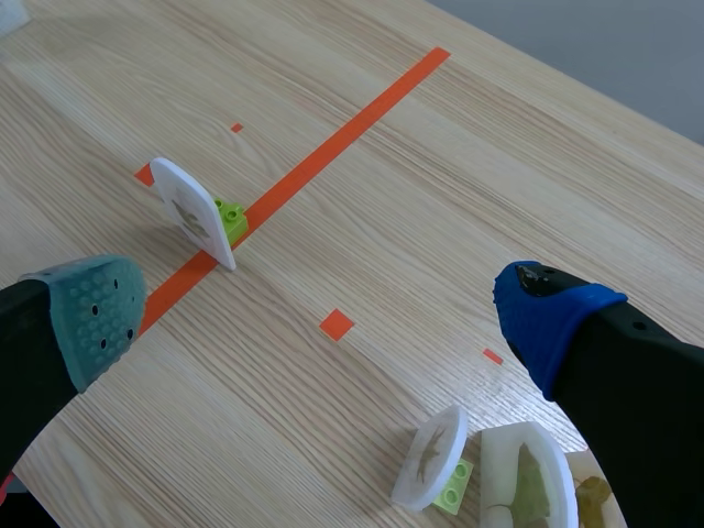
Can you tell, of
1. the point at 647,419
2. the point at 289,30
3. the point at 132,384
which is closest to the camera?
the point at 647,419

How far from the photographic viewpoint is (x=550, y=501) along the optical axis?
20.7cm

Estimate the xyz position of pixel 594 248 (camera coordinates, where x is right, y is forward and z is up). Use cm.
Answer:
(20.9, 38.0, 1.2)

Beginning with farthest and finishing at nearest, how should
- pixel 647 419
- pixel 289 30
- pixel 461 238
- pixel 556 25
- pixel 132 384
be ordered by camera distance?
pixel 556 25 → pixel 289 30 → pixel 461 238 → pixel 132 384 → pixel 647 419

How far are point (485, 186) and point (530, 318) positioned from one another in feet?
1.060

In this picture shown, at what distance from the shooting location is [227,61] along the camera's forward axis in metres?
0.452

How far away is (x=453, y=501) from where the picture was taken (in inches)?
11.05

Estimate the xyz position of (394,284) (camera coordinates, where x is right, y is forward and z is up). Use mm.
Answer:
(29, 350, -18)

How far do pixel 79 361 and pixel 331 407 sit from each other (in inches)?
9.12

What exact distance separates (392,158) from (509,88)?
0.558 ft

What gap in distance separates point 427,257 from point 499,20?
3.077ft

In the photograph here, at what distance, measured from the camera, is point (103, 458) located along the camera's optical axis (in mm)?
278

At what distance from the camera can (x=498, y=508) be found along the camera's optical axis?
249 mm

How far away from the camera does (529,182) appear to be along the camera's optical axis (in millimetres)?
408

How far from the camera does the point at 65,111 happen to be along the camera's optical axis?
40.6 centimetres

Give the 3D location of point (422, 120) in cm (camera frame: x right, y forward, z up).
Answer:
(6.5, 43.4, 14.3)

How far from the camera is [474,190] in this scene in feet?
1.307

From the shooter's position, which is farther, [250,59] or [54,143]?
[250,59]

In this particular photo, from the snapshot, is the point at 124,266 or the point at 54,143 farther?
the point at 54,143

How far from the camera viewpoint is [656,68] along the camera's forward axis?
43.96 inches

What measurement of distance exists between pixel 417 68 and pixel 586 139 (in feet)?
0.632

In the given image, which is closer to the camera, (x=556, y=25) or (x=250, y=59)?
(x=250, y=59)

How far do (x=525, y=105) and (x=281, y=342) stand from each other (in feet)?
1.157
